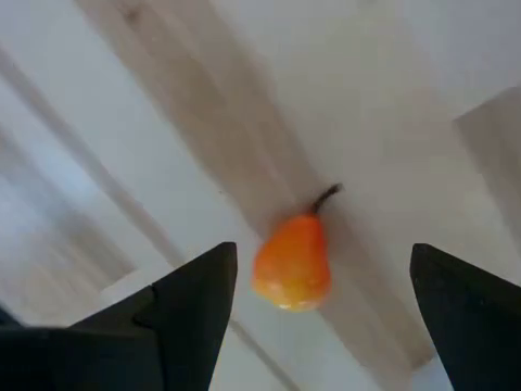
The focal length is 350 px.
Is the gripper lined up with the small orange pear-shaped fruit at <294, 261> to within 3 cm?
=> yes
